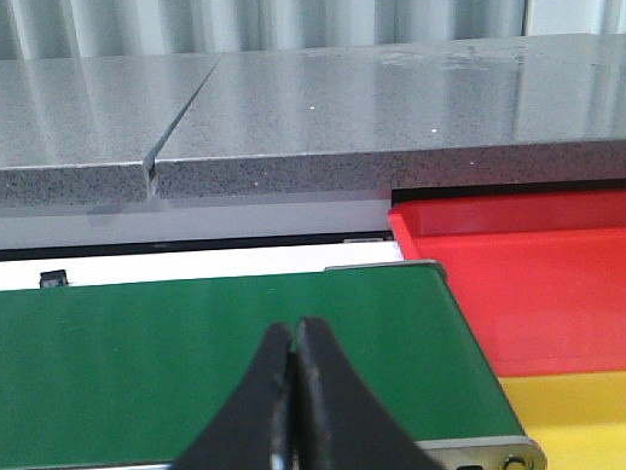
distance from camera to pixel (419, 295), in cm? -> ~36.3 centimetres
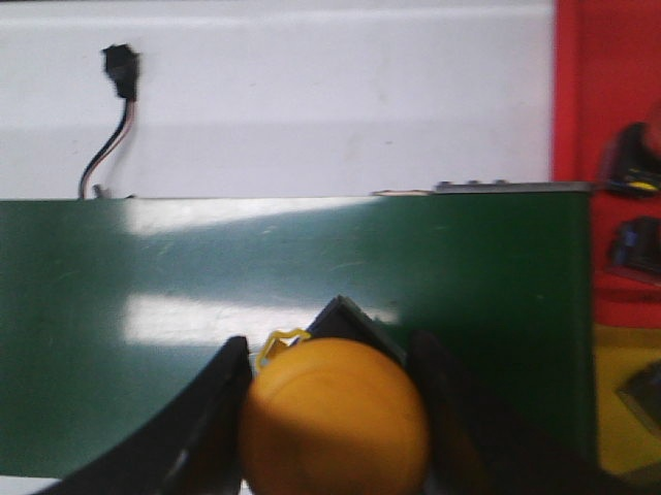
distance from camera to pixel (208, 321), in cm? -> ~26.8 centimetres
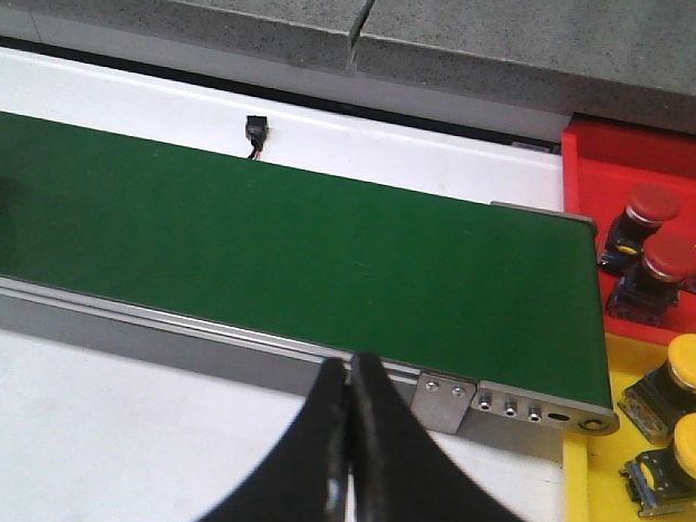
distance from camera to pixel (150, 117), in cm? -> ~56.6 centimetres
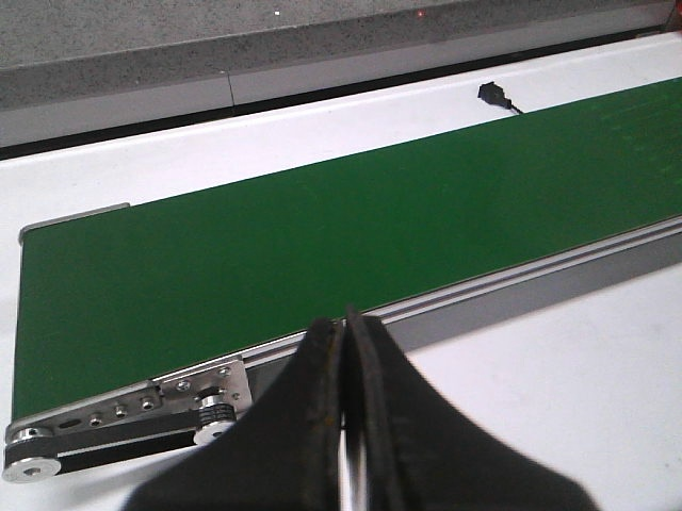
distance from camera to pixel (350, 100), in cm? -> ~60.5 centimetres
